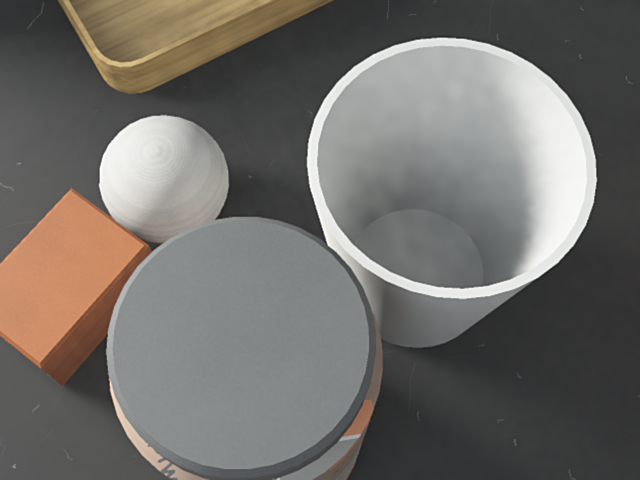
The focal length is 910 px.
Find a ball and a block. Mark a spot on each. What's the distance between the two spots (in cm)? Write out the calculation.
Ball: at (163, 177), depth ≈ 34.9 cm
Block: at (66, 284), depth ≈ 35.0 cm
Difference in the image plane ≈ 5.6 cm
Depth difference = 35.0 − 34.9 = 0.1 cm
Distance = √(difference in the image plane² + depth difference²) = √(5.6² + 0.1²) = 5.6 cm
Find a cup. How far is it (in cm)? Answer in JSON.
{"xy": [448, 182], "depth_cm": 37.2}
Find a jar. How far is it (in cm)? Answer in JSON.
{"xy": [245, 355], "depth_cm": 23.8}
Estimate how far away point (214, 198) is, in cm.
36.3
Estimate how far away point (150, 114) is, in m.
0.416
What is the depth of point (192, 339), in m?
0.240
